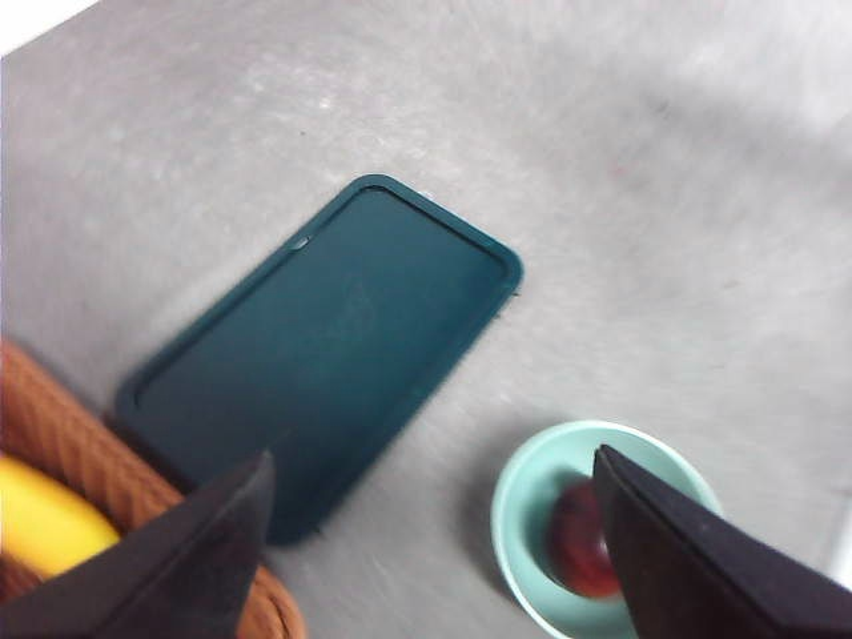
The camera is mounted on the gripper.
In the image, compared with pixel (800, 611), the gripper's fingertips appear higher.
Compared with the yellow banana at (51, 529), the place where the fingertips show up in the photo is higher.
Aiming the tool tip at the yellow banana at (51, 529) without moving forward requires 19.6 cm to the left and 13.6 cm down.
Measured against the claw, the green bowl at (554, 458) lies right.
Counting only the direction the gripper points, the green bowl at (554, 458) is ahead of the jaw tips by 21.1 cm.
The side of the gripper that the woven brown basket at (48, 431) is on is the left.
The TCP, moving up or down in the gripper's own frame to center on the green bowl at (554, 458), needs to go 13.7 cm down.
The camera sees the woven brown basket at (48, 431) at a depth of 33.8 cm.
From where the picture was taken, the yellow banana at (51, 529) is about 30.7 cm away.
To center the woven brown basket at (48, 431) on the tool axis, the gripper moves 21.7 cm to the left and 10.6 cm down.
